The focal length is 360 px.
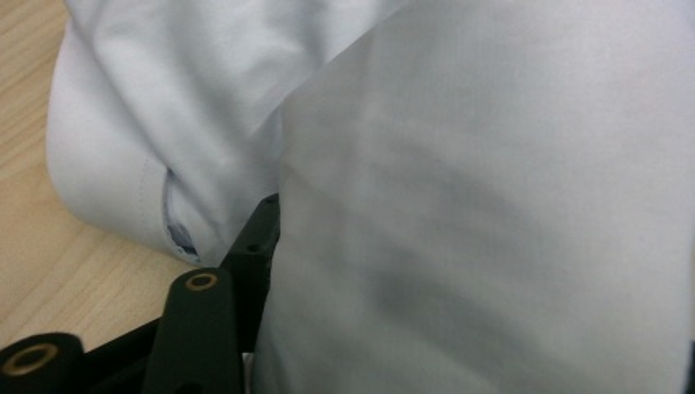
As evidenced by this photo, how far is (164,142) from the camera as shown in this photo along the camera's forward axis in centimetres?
10.2

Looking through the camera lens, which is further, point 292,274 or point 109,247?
point 109,247

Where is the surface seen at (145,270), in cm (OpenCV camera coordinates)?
(-6.4, 2.3, 11.2)

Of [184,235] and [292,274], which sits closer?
[292,274]

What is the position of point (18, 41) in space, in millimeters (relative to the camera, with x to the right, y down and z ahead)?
(-124, -59, 134)

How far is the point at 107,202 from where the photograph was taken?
0.102 metres

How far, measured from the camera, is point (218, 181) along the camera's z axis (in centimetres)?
10.5

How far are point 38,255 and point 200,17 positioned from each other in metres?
0.091

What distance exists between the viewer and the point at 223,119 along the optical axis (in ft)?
0.347

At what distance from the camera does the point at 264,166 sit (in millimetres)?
107

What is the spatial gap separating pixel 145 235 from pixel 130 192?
0.51 inches

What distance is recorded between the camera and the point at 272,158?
108mm

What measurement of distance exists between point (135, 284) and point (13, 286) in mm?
36

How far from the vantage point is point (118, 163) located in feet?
0.333

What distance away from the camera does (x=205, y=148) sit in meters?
0.104

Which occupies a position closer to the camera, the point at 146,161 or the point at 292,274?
the point at 292,274

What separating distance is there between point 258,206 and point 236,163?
0.016 meters
